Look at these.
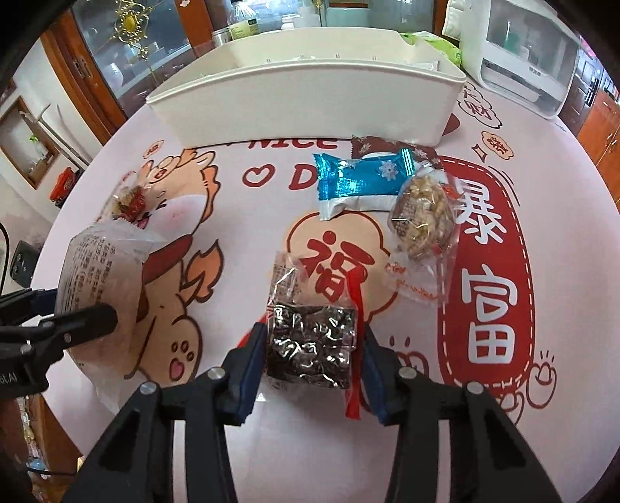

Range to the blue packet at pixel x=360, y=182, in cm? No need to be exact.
15
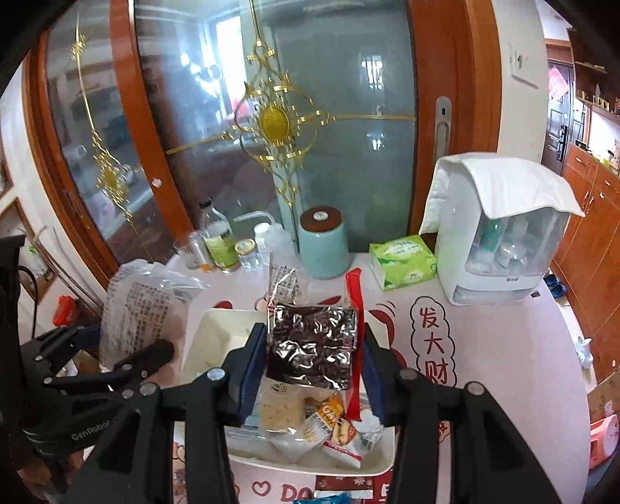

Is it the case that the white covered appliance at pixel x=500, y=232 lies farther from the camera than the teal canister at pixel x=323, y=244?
No
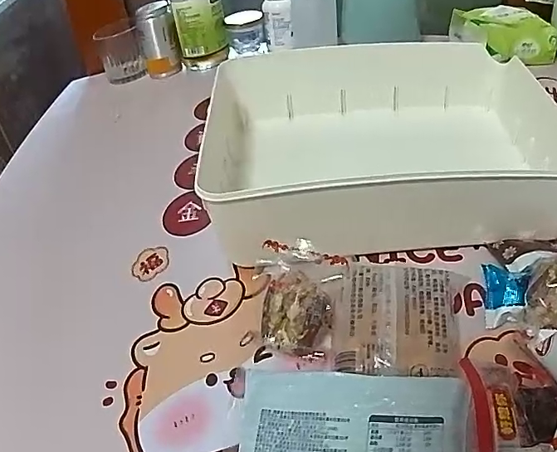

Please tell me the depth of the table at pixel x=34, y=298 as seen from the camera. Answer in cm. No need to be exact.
45
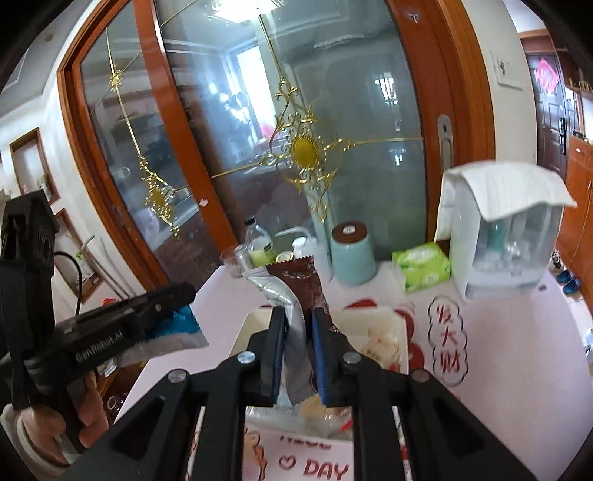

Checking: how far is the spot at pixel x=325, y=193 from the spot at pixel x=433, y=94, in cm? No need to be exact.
38
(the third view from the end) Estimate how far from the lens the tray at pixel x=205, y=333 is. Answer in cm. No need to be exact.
38
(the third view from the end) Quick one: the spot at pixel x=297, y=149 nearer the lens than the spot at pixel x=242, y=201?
Yes
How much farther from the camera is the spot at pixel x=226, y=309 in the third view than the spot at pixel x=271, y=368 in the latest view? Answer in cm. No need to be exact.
33
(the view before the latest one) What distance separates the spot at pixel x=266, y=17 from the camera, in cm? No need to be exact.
71
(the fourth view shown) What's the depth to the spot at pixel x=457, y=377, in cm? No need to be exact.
29
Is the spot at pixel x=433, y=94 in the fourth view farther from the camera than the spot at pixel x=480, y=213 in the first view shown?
Yes
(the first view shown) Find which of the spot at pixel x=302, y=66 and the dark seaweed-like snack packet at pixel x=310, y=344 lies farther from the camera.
spot at pixel x=302, y=66
